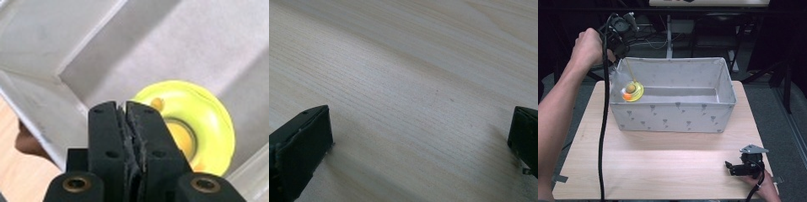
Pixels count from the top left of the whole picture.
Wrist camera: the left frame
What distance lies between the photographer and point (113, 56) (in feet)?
1.566

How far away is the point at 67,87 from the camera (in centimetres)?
49.1

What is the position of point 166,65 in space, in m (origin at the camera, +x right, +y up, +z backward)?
(0.039, 0.046, -0.457)

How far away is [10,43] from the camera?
0.368 metres

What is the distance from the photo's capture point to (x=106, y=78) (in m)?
0.478

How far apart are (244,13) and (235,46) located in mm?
41

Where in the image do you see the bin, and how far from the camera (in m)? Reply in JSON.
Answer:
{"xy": [151, 11], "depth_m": 0.469}

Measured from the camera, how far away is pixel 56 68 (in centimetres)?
48.7

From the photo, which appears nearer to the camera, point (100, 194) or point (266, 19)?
point (100, 194)

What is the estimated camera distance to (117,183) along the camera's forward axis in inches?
3.37

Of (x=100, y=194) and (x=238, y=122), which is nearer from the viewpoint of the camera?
(x=100, y=194)

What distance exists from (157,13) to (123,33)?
5.3cm

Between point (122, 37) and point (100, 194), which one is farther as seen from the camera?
point (122, 37)

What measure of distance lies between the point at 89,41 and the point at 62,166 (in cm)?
25.2

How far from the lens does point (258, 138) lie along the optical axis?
16.51 inches

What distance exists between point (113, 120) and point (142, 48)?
360 mm

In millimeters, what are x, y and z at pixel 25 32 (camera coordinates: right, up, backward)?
(-124, 78, -380)

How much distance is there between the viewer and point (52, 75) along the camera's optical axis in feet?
1.588
